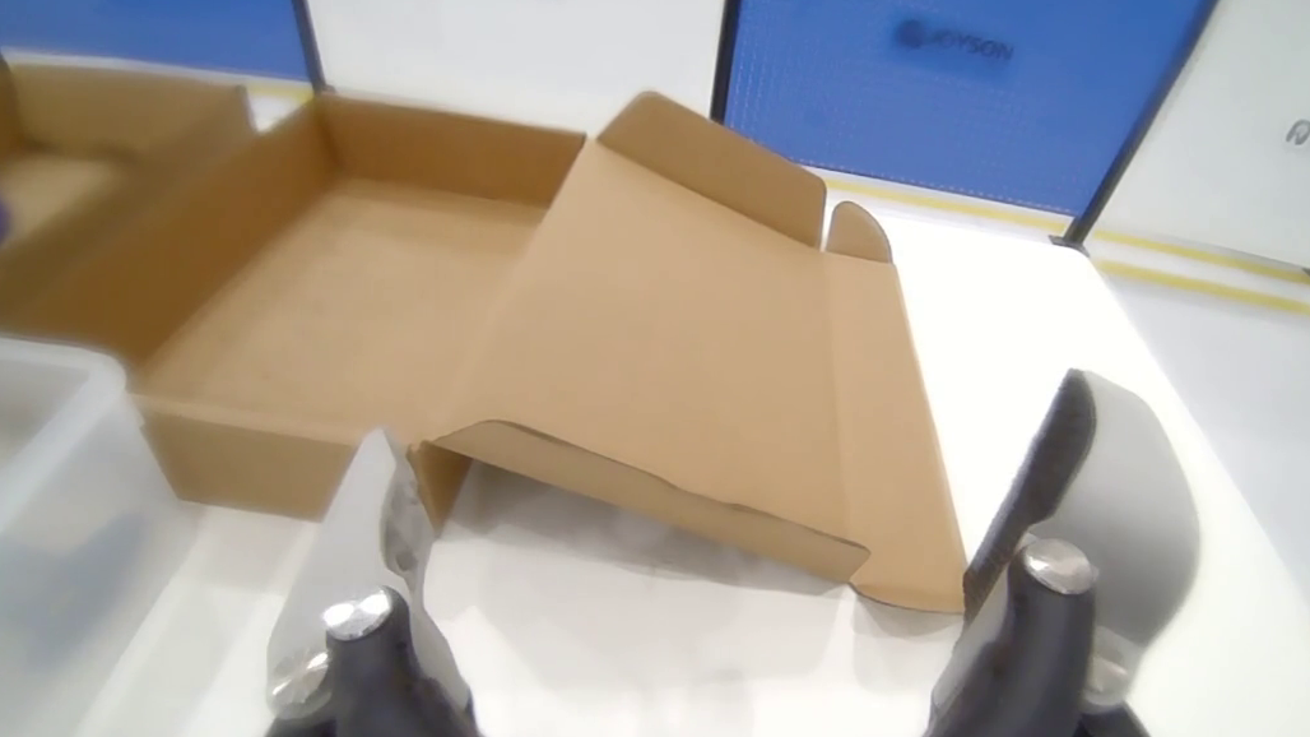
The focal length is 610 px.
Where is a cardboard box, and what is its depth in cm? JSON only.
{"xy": [630, 316], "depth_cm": 34.7}
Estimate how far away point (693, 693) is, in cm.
26.0
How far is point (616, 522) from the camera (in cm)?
31.2
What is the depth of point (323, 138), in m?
0.468
